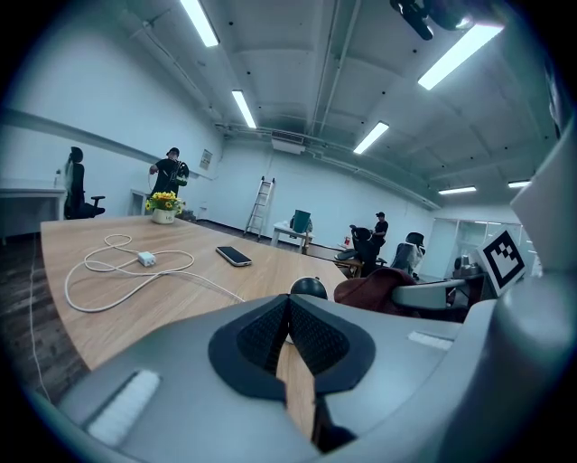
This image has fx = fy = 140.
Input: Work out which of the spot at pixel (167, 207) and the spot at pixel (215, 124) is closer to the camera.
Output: The spot at pixel (167, 207)
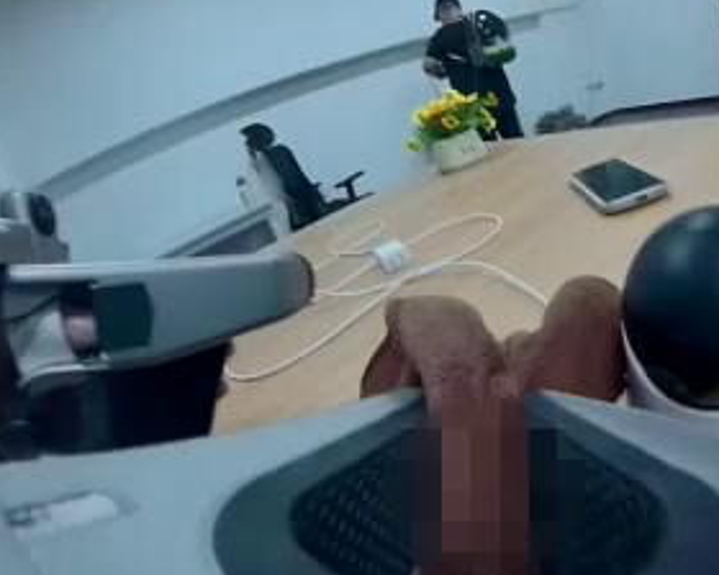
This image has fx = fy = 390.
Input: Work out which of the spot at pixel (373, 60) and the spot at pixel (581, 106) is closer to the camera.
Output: The spot at pixel (373, 60)
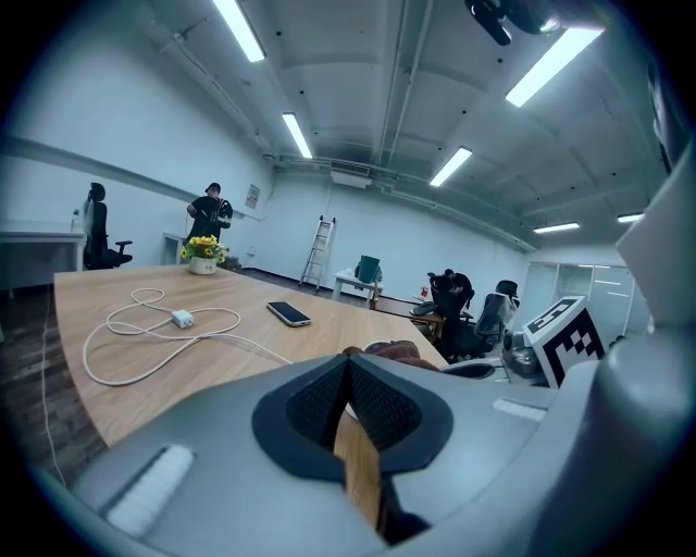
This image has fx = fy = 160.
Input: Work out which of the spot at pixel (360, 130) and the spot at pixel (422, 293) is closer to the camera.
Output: The spot at pixel (422, 293)
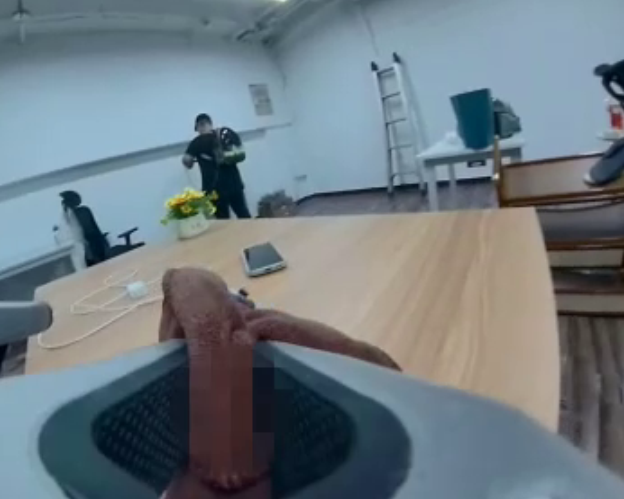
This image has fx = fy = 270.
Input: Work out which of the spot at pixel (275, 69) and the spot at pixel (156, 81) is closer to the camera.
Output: The spot at pixel (156, 81)
